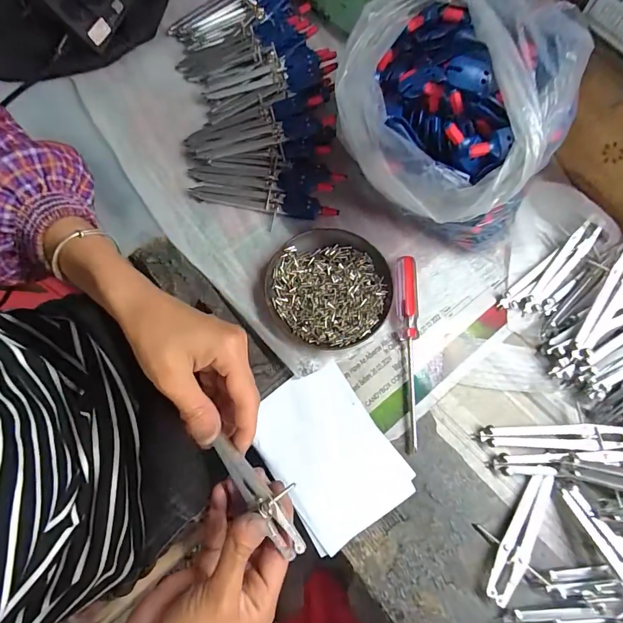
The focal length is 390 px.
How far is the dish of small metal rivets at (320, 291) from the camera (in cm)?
37.1
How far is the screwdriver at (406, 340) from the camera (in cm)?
35.8
